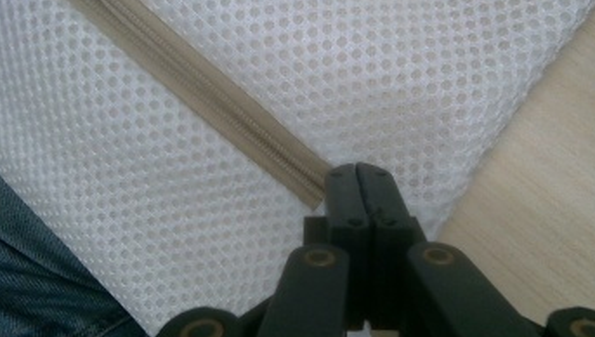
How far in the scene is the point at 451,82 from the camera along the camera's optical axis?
0.10 m

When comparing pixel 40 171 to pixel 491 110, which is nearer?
pixel 491 110

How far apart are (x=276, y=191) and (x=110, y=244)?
0.05 meters

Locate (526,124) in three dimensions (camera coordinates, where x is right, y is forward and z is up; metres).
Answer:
(0.062, 0.099, 0.012)

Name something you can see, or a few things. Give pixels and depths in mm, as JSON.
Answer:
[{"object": "bare bench", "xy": [594, 190], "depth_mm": 96}, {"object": "zipper tape", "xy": [205, 85], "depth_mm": 101}]

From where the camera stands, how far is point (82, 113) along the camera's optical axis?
108 millimetres

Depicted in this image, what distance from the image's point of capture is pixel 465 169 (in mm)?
98

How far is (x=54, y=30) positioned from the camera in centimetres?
10.8

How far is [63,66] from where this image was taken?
0.11 meters

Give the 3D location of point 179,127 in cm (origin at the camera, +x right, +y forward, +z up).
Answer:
(-3.1, 10.1, 1.1)

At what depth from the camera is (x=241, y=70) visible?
0.10 meters

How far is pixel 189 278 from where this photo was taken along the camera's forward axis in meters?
0.10

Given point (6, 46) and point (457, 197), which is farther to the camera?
point (6, 46)

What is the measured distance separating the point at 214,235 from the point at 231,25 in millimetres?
57

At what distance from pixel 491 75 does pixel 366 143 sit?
0.04m

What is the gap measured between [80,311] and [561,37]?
9.97 inches

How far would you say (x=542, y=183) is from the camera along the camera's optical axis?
10.0 centimetres
